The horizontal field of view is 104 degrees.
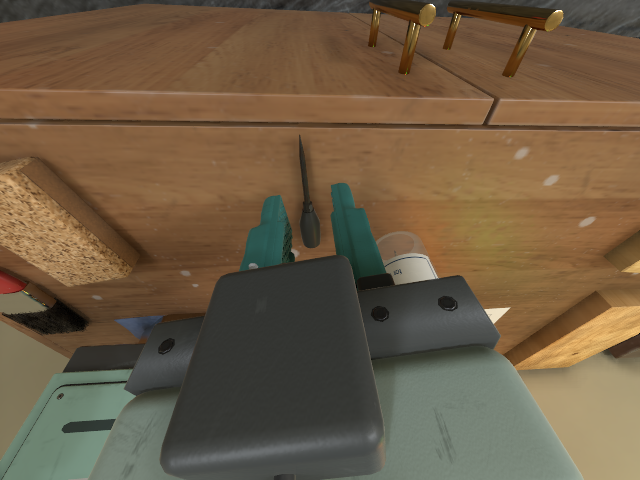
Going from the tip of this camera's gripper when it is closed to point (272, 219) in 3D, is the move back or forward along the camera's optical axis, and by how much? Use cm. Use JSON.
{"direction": "back", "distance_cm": 2.7}

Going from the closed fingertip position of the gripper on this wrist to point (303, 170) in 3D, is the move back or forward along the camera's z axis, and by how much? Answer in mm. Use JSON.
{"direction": "forward", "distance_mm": 30}

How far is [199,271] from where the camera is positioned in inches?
10.96

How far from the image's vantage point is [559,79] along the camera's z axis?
0.219 meters

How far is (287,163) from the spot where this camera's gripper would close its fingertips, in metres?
0.057

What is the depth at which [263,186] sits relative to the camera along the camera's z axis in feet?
0.679

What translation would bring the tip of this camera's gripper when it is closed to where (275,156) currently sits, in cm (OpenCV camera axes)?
(-2.7, -4.3, 3.2)

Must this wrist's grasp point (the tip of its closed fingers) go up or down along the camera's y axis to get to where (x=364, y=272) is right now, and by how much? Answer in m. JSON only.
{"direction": "down", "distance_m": 0.031}

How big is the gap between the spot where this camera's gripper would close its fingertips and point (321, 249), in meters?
0.113

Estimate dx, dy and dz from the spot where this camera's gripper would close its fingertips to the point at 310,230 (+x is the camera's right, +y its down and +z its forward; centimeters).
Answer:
(-0.2, 1.1, 6.4)

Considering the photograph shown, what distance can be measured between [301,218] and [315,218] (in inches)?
0.48

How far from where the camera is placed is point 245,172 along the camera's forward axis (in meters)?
0.197

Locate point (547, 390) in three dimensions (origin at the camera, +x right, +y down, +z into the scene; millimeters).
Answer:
(458, 303, 510)

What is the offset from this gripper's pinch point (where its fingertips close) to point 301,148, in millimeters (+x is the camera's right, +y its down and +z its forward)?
(-7, -44, 19)

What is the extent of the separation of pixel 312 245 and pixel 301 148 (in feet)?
0.299

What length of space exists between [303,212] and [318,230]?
0.076ft

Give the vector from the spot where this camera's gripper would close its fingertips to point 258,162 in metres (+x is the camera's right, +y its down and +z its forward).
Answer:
(-0.041, -0.039, 0.035)

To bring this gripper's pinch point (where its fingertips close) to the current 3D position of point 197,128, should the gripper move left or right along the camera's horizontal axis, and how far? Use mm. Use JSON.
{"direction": "left", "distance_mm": 77}

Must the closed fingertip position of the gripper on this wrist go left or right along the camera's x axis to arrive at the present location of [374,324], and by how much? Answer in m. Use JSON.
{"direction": "right", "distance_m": 0.020}

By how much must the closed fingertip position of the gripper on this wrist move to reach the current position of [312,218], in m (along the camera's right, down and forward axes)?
(0.000, 0.001, 0.059)
